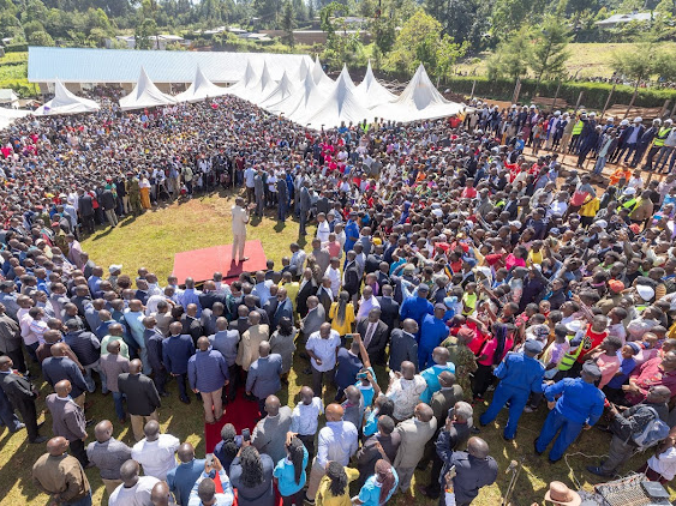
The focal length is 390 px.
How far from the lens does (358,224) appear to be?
417 inches

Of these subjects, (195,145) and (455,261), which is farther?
(195,145)

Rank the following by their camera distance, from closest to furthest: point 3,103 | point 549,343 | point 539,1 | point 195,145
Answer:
point 549,343 < point 195,145 < point 3,103 < point 539,1

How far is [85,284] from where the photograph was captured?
6.88 m

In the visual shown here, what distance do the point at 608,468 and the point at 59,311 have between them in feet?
30.1

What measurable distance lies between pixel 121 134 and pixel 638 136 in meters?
26.7

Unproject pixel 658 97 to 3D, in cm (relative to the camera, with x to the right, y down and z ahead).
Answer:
(2196, -1076, 2917)

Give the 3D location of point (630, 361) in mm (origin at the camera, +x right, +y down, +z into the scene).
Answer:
(4148, 1556, 5993)

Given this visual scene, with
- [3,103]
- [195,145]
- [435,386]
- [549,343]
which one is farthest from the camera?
[3,103]

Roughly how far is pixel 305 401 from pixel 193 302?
3396 mm

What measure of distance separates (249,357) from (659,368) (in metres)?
5.80

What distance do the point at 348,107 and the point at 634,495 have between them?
840 inches

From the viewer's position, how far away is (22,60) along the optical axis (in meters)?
63.3

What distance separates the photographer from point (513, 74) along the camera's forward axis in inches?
1386

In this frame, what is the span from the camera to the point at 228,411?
6.64 metres

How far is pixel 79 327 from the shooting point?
5954mm

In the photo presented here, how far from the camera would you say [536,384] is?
5.79 m

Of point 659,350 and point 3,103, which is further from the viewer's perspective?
point 3,103

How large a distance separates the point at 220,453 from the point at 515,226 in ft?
27.2

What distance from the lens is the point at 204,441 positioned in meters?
6.12

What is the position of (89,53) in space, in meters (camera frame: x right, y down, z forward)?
(-30.10, -24.16, 43.91)

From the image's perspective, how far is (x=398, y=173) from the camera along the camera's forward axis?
14918 mm
